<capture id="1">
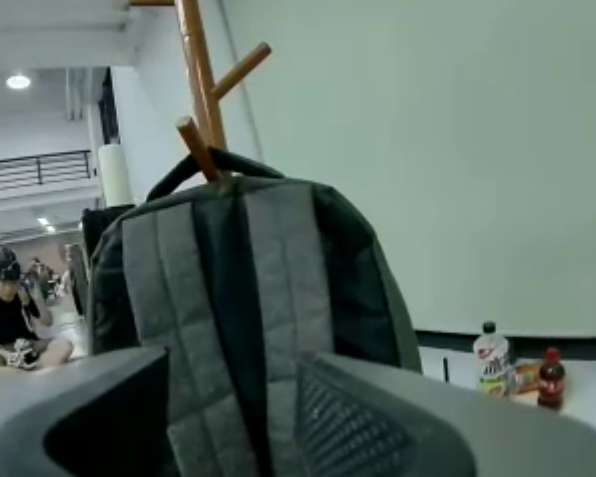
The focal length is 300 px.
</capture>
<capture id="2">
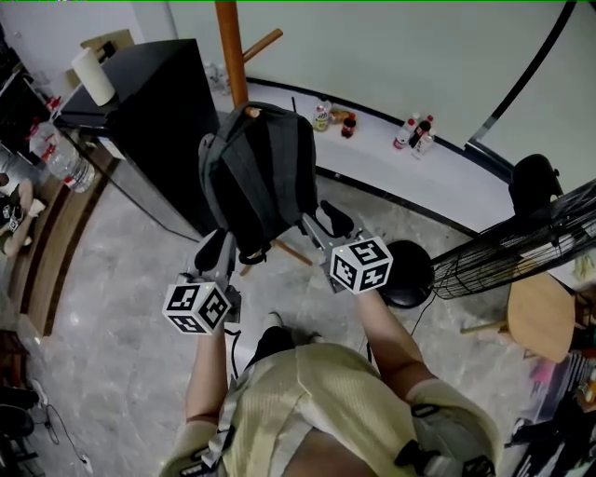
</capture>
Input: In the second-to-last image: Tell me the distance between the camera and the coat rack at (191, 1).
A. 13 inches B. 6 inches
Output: A. 13 inches
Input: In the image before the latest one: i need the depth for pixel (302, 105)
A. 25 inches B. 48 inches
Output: B. 48 inches
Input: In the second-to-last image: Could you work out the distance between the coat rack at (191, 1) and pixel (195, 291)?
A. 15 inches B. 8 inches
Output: A. 15 inches
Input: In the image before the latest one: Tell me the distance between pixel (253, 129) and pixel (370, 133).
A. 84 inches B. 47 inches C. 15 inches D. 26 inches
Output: D. 26 inches
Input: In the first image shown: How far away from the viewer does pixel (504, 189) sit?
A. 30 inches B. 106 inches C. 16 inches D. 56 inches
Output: A. 30 inches
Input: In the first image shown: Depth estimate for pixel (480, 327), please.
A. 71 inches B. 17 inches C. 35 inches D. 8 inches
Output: C. 35 inches
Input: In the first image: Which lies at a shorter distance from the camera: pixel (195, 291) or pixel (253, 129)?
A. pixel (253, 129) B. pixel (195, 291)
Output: B. pixel (195, 291)
